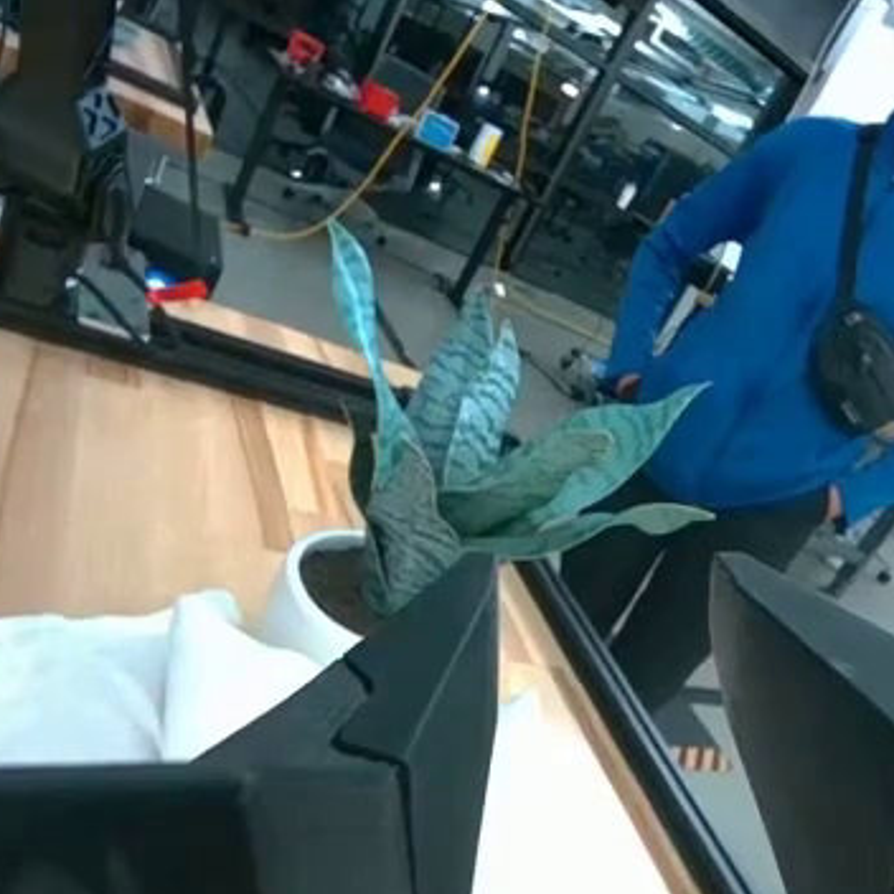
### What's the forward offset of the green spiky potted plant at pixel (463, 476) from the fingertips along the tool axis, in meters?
0.247m

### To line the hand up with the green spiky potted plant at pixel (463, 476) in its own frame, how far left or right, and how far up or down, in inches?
1.9in left, 3.4in down

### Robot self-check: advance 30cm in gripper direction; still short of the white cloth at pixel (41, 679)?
no

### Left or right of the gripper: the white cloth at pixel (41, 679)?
left

